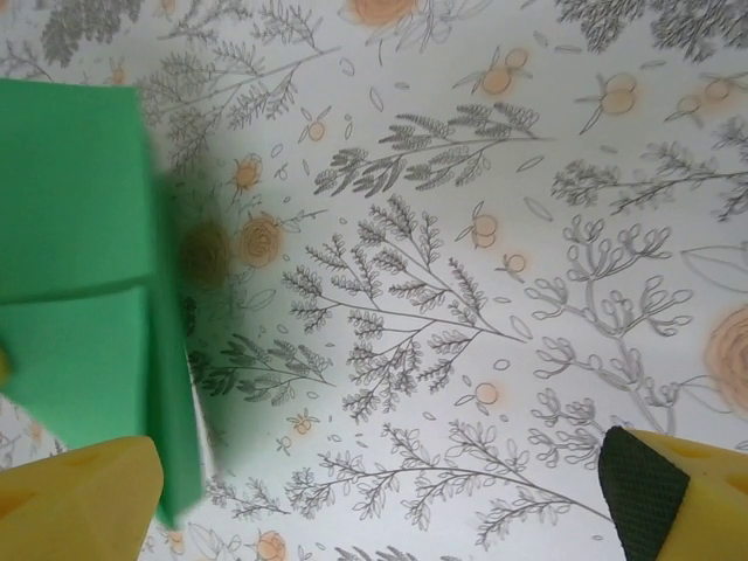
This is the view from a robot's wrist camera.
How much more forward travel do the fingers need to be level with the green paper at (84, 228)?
~4.3 in
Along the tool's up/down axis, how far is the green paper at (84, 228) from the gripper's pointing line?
up by 0.5 in
